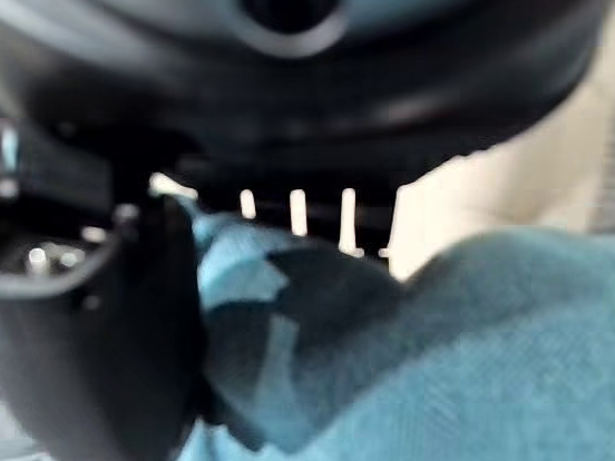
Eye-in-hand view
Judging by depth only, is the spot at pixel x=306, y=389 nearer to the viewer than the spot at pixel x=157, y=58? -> nope
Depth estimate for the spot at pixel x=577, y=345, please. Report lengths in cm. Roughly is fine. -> 6 cm
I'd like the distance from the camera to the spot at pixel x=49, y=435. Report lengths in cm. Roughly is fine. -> 7 cm
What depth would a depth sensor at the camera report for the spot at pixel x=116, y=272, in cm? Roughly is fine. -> 5 cm
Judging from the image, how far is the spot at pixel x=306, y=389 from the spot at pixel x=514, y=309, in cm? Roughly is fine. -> 5 cm
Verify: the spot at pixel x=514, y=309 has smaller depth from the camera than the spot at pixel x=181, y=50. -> nope
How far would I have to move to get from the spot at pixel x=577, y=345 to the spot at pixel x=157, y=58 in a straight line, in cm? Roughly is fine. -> 9 cm
